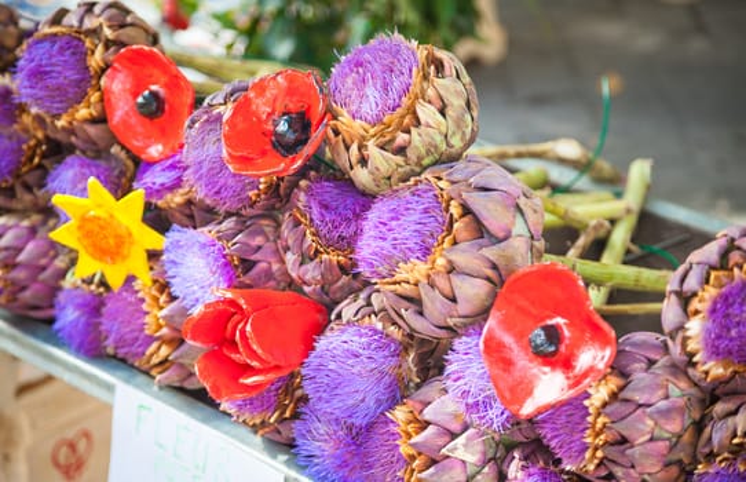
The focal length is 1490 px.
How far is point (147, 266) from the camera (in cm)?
88.2
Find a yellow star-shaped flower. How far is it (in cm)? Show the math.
Location: (108, 233)
Edges: (55, 194), (150, 278)
Apparent span = sqrt((150 - 55)^2 + (278 - 194)^2) = 127 px
Physical span ≈ 7.5 cm
Distance = focal length * physical span / apparent span = 1490 * 7.5 / 127 = 88.0 cm
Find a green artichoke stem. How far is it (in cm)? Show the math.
Location: (555, 154)
Edges: (470, 149), (620, 172)
Apparent span = sqrt((620 - 470)^2 + (172 - 149)^2) = 152 px
Physical span ≈ 11.6 cm
Distance = focal length * physical span / apparent span = 1490 * 11.6 / 152 = 113.7 cm
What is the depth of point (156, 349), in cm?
88.0
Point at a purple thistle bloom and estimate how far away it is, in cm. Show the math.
Location: (474, 383)
Edges: (457, 339), (496, 431)
Apparent span = sqrt((496 - 457)^2 + (431 - 339)^2) = 100 px
Physical span ≈ 5.0 cm
Distance = focal length * physical span / apparent span = 1490 * 5.0 / 100 = 74.5 cm
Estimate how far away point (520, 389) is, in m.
0.725
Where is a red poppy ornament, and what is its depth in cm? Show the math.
Location: (544, 339)
Edges: (531, 416), (556, 263)
Apparent span = sqrt((556 - 531)^2 + (416 - 263)^2) = 155 px
Physical span ≈ 7.6 cm
Distance = focal length * physical span / apparent span = 1490 * 7.6 / 155 = 73.1 cm
